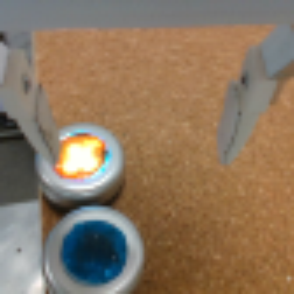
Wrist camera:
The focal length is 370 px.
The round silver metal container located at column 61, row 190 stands 1.6 inches high.
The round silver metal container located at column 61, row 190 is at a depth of 10.5 inches.
